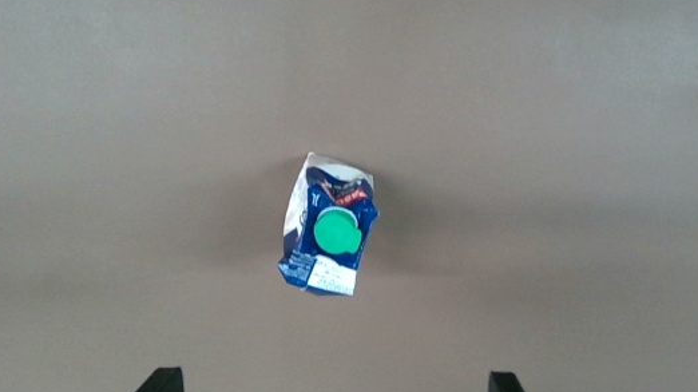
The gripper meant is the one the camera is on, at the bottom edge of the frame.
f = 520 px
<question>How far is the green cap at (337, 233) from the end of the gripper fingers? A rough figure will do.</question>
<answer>0.22 metres</answer>
